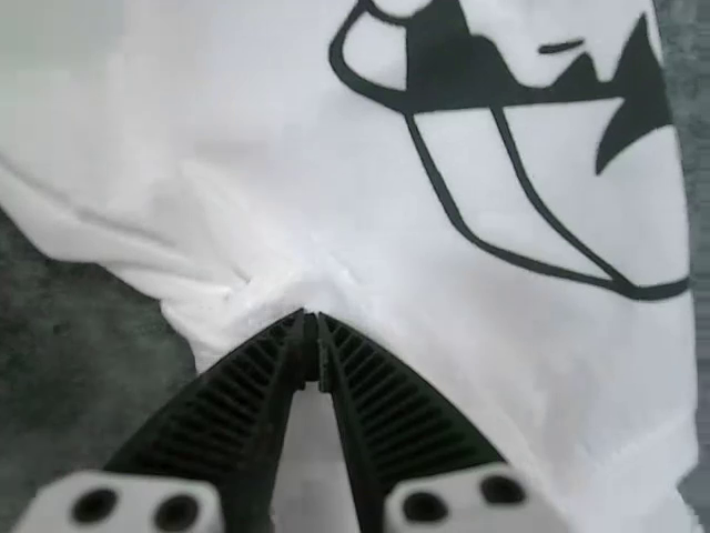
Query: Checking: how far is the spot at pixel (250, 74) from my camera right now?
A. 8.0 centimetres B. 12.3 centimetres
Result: B
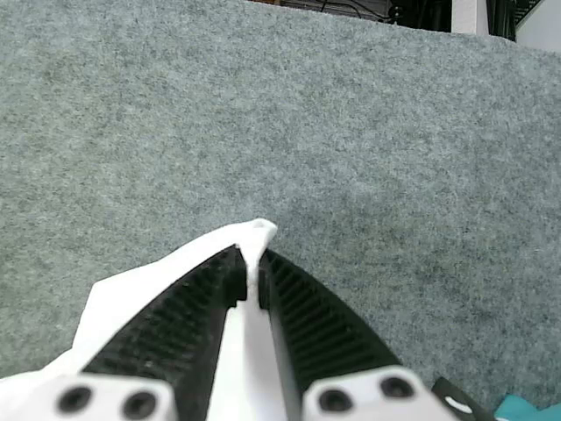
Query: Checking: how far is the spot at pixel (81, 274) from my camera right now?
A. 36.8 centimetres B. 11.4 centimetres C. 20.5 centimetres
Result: C
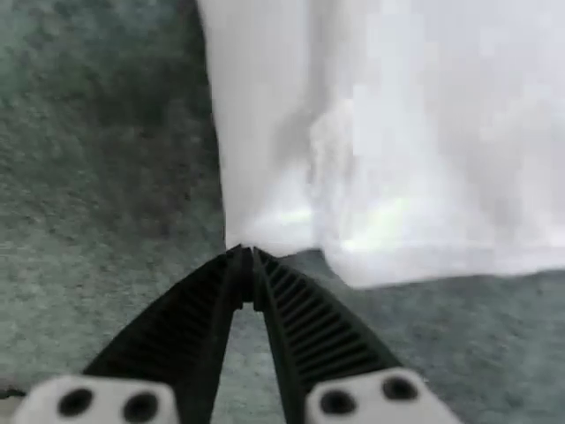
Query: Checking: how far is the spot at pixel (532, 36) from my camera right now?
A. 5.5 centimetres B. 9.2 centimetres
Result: B
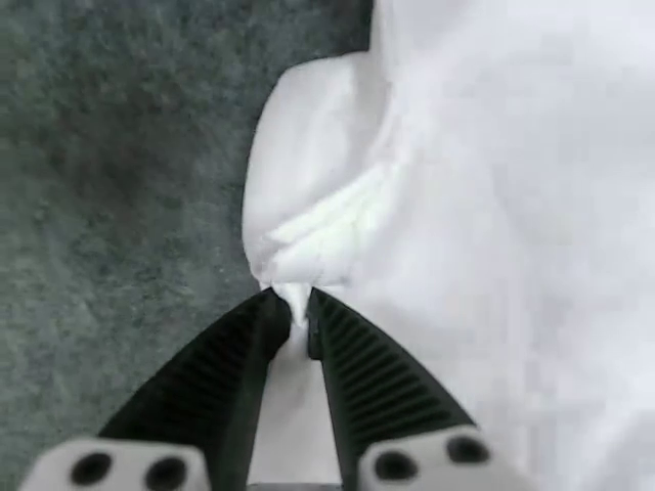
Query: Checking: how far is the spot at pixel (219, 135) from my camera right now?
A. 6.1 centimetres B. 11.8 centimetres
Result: B
